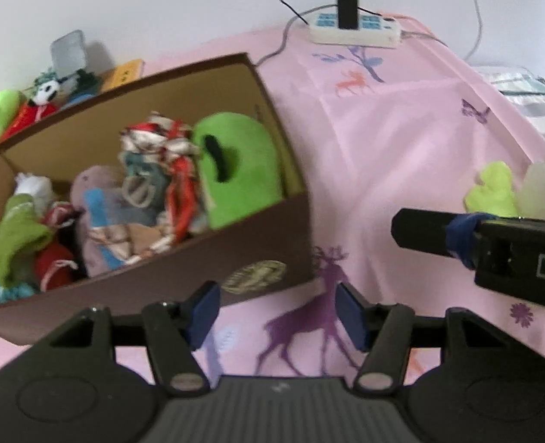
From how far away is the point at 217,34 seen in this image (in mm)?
534

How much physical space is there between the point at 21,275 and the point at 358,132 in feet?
1.22

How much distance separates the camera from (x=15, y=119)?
42.2cm

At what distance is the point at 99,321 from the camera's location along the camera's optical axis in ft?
0.27

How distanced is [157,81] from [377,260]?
267 mm

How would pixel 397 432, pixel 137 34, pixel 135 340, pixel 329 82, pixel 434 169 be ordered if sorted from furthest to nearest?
1. pixel 137 34
2. pixel 329 82
3. pixel 434 169
4. pixel 135 340
5. pixel 397 432

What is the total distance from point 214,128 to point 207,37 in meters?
0.43

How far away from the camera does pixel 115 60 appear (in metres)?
0.52

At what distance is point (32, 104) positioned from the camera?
42.3 cm

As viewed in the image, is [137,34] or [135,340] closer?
[135,340]

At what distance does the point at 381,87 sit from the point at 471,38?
0.51 meters

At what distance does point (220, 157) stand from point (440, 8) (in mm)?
708

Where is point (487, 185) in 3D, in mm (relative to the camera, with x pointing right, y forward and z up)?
(200, 249, 32)

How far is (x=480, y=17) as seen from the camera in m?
0.56

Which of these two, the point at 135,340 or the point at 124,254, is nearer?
the point at 135,340

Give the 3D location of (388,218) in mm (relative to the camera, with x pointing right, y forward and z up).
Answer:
(105, 278, 3)

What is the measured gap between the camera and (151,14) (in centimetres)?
46.3

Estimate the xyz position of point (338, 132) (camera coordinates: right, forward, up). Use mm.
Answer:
(75, 352, 102)

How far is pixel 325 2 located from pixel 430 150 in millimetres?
406

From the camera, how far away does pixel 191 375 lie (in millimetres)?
63

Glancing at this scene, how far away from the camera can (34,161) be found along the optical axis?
0.952ft

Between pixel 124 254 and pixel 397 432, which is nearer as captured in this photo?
pixel 397 432

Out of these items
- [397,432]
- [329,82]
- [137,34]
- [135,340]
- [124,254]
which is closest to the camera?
[397,432]
